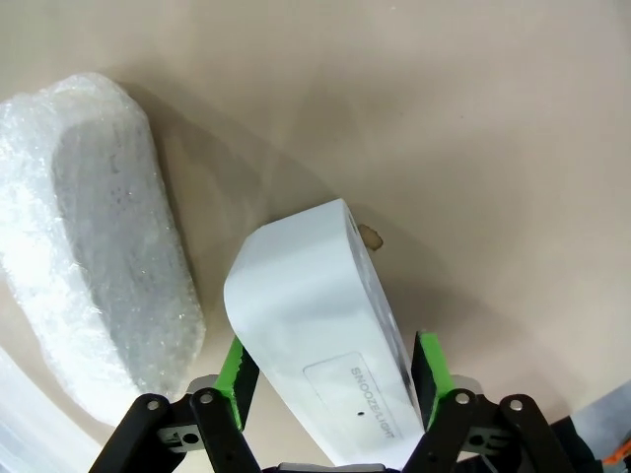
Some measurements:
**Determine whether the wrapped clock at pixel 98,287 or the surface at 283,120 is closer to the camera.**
the wrapped clock at pixel 98,287

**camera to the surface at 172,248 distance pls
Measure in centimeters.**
16.3 centimeters

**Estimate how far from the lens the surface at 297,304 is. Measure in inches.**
4.3 inches

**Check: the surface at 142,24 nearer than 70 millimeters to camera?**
no

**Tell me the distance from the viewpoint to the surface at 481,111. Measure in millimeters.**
144 millimeters

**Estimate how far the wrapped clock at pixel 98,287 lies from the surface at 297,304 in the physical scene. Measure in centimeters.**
7.2 centimeters

